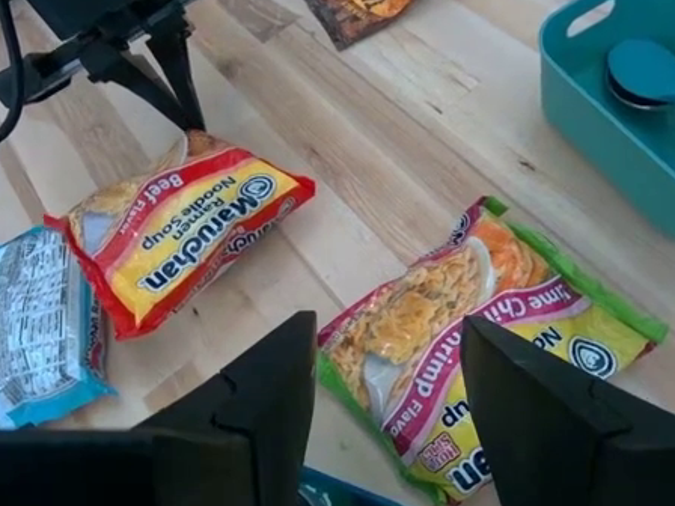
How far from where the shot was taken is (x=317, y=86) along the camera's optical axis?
0.378 m

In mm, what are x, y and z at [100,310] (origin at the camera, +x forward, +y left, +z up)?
(322, 155, -38)

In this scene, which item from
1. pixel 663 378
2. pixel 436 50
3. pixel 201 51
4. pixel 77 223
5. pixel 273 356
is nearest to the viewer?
pixel 273 356

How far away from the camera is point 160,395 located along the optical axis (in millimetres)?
304

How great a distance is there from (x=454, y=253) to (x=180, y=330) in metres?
0.182

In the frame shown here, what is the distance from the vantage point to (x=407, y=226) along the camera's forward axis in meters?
0.312

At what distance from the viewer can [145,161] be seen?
15.21 inches

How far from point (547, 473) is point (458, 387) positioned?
0.522 feet

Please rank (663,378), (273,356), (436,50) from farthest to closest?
(436,50) > (663,378) > (273,356)

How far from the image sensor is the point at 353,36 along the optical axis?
15.27 inches

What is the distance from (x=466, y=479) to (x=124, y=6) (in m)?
0.314

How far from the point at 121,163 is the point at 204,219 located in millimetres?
144

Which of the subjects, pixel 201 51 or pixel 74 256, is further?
pixel 201 51

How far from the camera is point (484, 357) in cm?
9.0

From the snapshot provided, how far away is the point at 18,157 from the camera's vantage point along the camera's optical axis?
0.423m

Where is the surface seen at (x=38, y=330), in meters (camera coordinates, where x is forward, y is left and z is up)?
(0.294, 0.179, -0.046)

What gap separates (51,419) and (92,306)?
75mm

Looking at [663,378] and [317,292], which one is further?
[317,292]

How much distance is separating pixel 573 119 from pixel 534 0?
141 mm

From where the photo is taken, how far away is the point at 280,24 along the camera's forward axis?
0.415 meters

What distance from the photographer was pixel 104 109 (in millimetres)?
423

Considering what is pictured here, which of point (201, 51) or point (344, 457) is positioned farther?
point (201, 51)

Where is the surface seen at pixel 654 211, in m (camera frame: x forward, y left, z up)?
(0.261, -0.172, 0.022)
